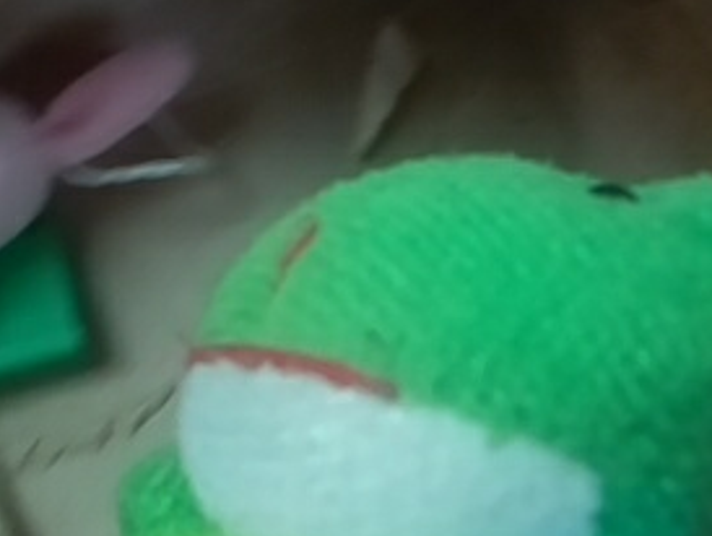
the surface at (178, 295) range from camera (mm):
201
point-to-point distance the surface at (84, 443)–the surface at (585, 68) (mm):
144
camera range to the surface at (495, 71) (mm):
206
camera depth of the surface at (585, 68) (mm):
204
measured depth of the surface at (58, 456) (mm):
191
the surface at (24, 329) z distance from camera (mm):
177
